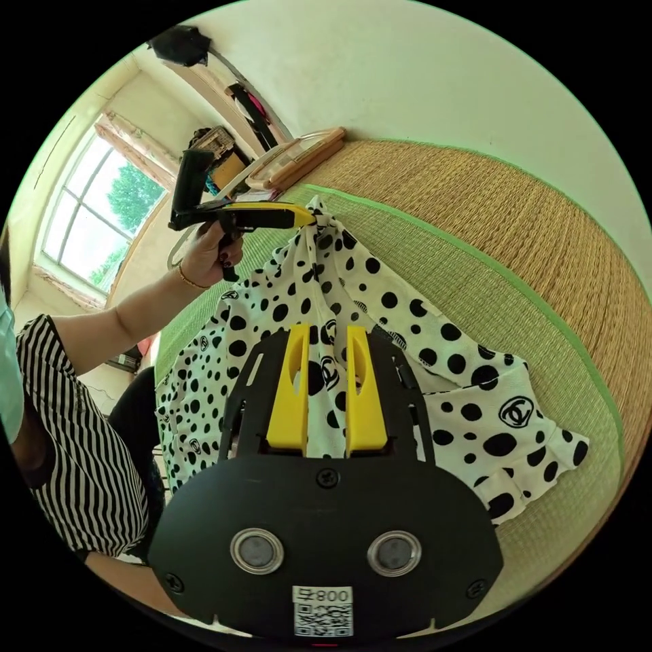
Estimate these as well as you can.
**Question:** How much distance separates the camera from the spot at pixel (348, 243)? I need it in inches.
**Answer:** It's roughly 12.5 in from the lens.

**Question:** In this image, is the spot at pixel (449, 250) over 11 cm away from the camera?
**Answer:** Yes

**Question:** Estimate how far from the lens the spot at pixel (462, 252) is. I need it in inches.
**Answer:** The depth is 9.0 in.

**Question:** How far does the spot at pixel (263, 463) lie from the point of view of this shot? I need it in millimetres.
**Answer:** Somewhere near 47 mm.

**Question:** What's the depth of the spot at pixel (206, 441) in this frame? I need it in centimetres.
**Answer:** That's 31.6 cm.

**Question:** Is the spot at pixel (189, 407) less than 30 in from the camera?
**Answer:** Yes

